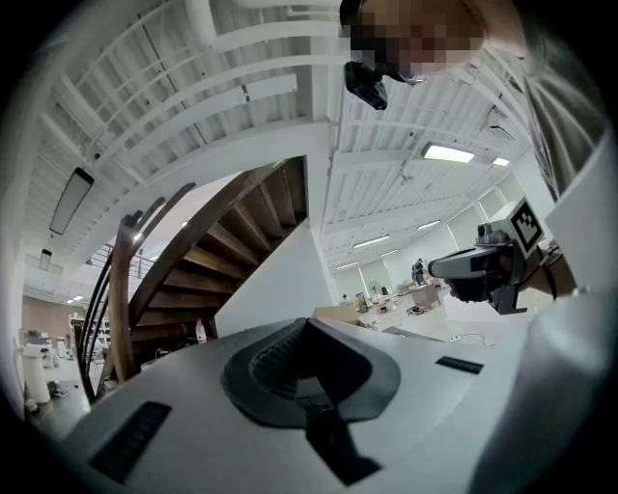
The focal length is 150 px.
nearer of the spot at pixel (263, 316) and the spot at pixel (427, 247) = The spot at pixel (263, 316).
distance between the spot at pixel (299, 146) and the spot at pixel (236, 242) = 4 ft.
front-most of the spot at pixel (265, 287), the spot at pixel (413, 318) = The spot at pixel (265, 287).
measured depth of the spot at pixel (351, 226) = 10 ft.
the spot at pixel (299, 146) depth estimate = 3 ft.
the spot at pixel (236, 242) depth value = 5 ft.
